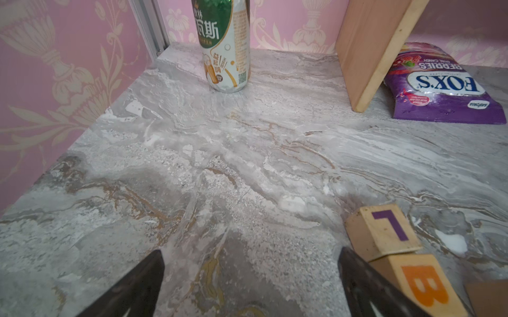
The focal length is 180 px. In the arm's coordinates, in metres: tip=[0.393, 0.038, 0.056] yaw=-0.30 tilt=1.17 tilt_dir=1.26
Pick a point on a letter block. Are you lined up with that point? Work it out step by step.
Letter block: at (381, 234)
Where the gripper would land if it went straight down: (250, 272)
Offset right in the picture ~ 0.086 m
Offset up in the picture ~ 0.015 m
Picture right, in the arm's axes = (cos(yaw), sin(yaw)) = (cos(-0.30), sin(-0.30)) = (0.955, -0.296)
Picture up, in the arm's axes = (-sin(yaw), cos(yaw)) = (0.296, 0.955)
Move = offset right * picture right + offset up * picture up = 0.086 * (0.955, -0.296) + 0.015 * (0.296, 0.955) = (0.087, -0.011) m
Goal = tip + move = (0.393, 0.038) + (0.087, -0.011) = (0.480, 0.027) m
Length of the move = sqrt(0.087**2 + (-0.011)**2) = 0.088 m
Lined up (within 0.02 m)? 0.088 >= 0.02, so no
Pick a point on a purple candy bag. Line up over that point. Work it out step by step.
Purple candy bag: at (438, 94)
Where the gripper would land if it went straight down: (250, 272)
Offset right in the picture ~ 0.234 m
Offset up in the picture ~ 0.176 m
Picture right, in the arm's axes = (cos(yaw), sin(yaw)) = (cos(-0.30), sin(-0.30)) = (0.955, -0.296)
Picture up, in the arm's axes = (-sin(yaw), cos(yaw)) = (0.296, 0.955)
Move = offset right * picture right + offset up * picture up = 0.234 * (0.955, -0.296) + 0.176 * (0.296, 0.955) = (0.276, 0.099) m
Goal = tip + move = (0.393, 0.038) + (0.276, 0.099) = (0.669, 0.137) m
Length of the move = sqrt(0.276**2 + 0.099**2) = 0.293 m
Lined up to begin with (within 0.02 m)? 0.293 >= 0.02, so no
